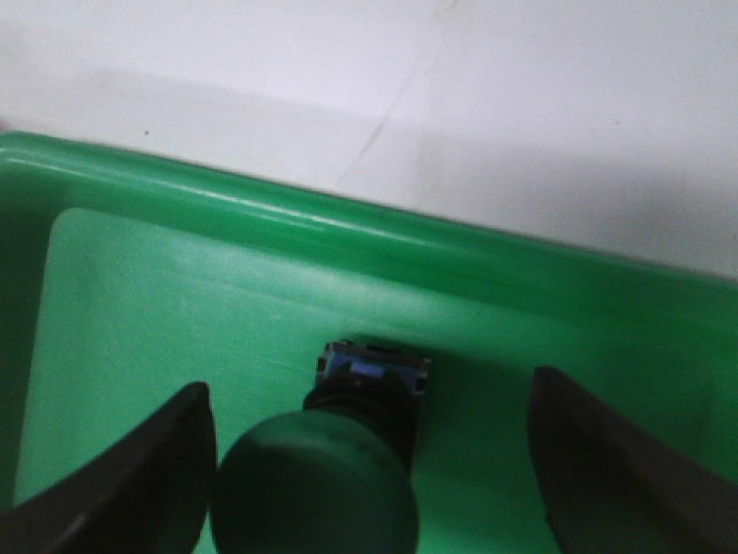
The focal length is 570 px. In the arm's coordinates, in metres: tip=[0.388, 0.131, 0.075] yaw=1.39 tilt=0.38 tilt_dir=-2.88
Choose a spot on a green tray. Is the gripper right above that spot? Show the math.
Green tray: at (188, 271)
Spot straight below the gripper: (380, 419)
Error right in the picture ~ -0.072 m
Error up in the picture ~ 0.031 m
Picture right, in the arm's axes = (cos(yaw), sin(yaw)) = (cos(1.39), sin(1.39)) = (0.180, 0.984)
Picture up, in the arm's axes = (-sin(yaw), cos(yaw)) = (-0.984, 0.180)
Move = error right * picture right + error up * picture up = -0.072 * (0.180, 0.984) + 0.031 * (-0.984, 0.180) = (-0.043, -0.065) m
New position = tip + move = (0.388, 0.131) + (-0.043, -0.065) = (0.345, 0.066) m
Distance to move = sqrt((-0.043)**2 + (-0.065)**2) = 0.078 m
Lined up (within 0.02 m)? 0.078 >= 0.02, so no
